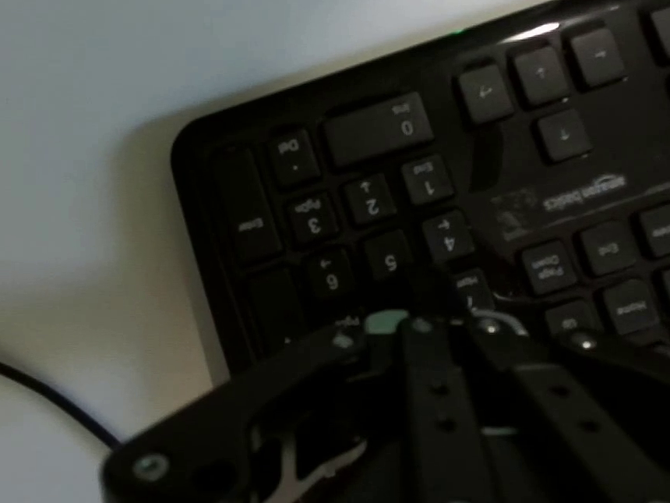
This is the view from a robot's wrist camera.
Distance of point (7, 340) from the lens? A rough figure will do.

around 195 millimeters

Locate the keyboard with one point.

(505, 195)

